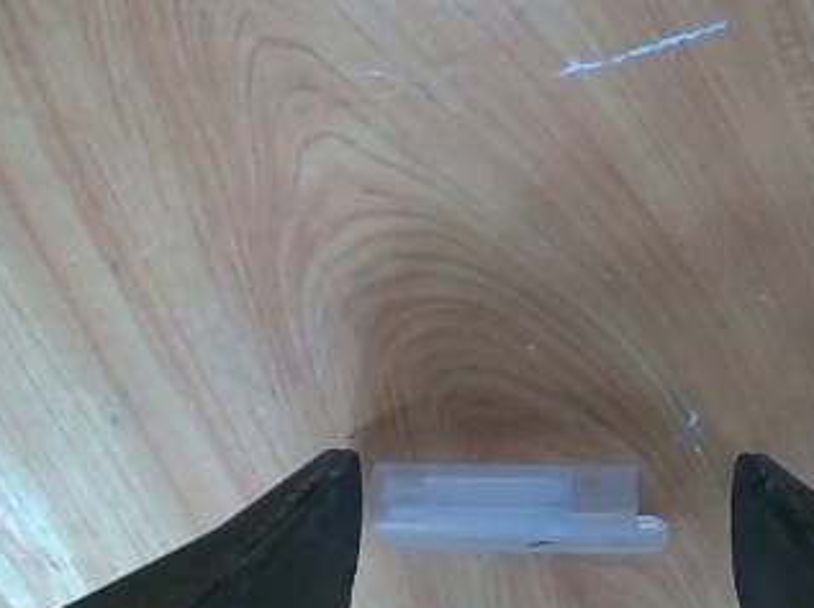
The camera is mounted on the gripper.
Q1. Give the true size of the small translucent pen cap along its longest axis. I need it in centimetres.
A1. 4

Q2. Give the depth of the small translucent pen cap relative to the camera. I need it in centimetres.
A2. 15

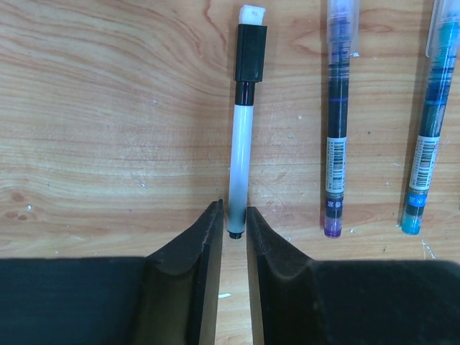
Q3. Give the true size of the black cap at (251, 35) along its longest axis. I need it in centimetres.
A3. 2

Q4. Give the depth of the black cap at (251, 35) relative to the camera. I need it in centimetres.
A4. 12

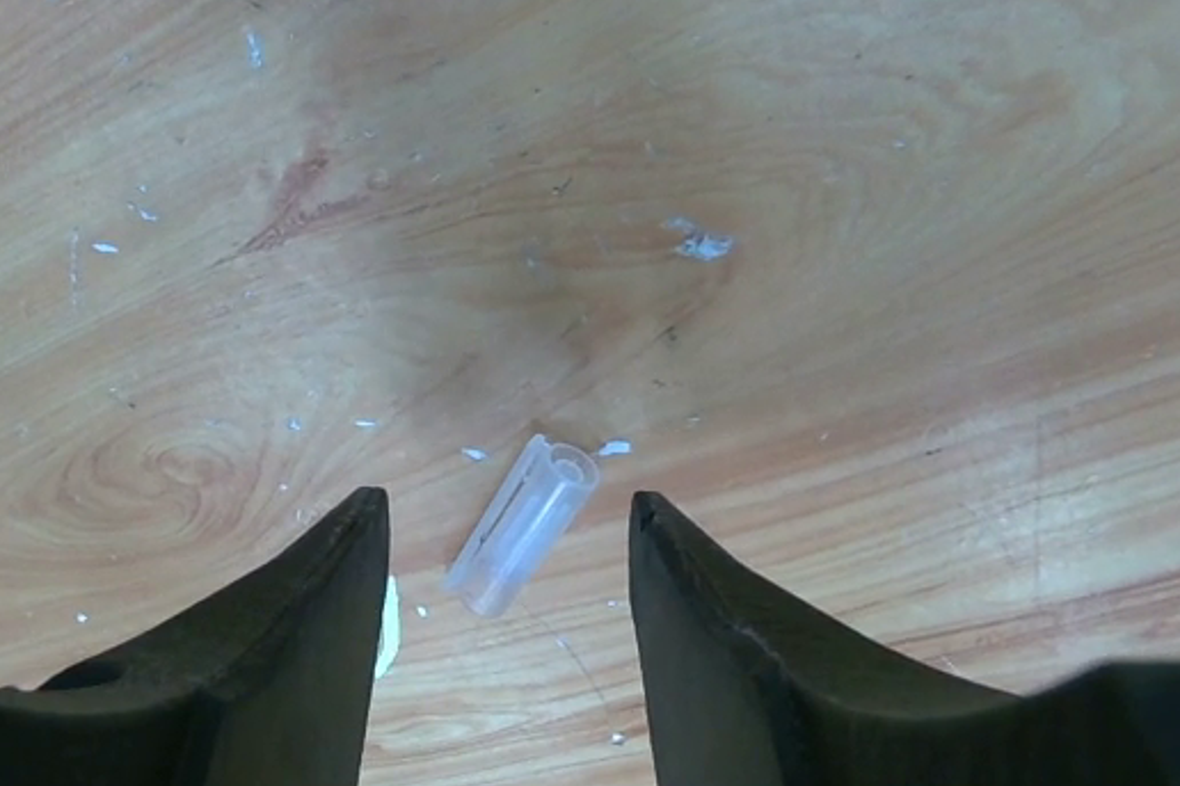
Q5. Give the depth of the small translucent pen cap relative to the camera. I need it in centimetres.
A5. 17

